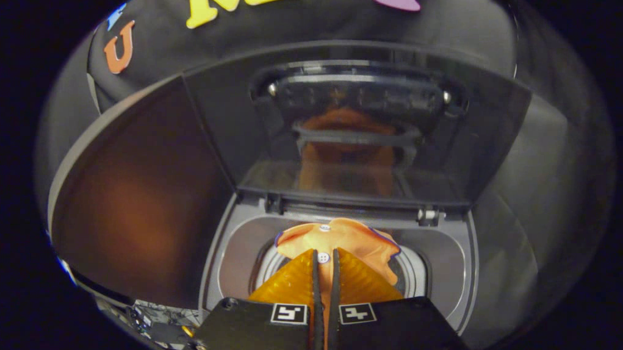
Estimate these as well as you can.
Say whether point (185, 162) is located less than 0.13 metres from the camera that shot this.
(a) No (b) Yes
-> a
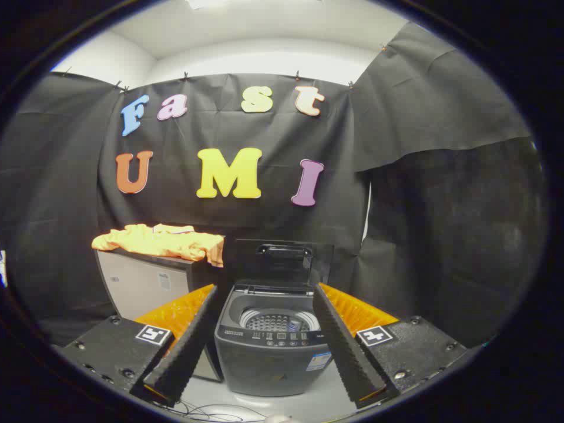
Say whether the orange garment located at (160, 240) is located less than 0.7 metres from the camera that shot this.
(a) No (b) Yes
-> b
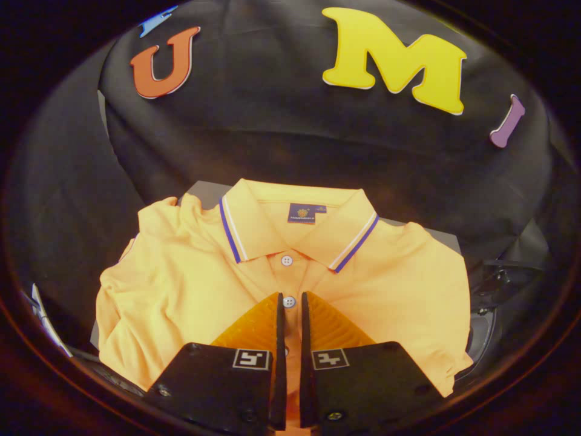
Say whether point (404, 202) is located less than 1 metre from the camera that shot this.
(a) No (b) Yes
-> b
